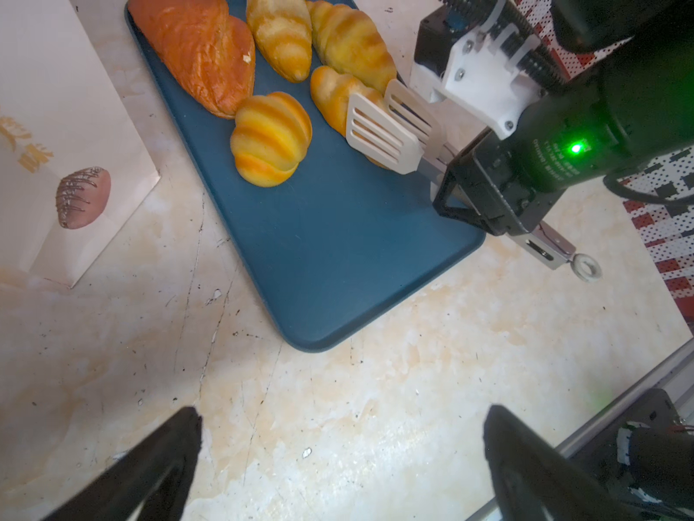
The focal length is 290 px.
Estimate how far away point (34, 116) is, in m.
0.14
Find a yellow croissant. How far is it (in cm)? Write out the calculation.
Location: (332, 92)
Opposite edges: (319, 109), (362, 81)
Size in pixels = sqrt((362 - 319)**2 + (109 - 81)**2) = 51 px
Real size ~ 5.2 cm
Depth = focal length * real size / size in pixels = 290 * 5.2 / 51 = 29.6 cm
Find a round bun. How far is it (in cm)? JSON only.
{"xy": [271, 137], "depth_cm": 25.1}
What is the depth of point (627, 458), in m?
0.30
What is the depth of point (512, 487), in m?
0.08
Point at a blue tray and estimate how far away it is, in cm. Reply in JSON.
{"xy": [348, 252], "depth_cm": 29.2}
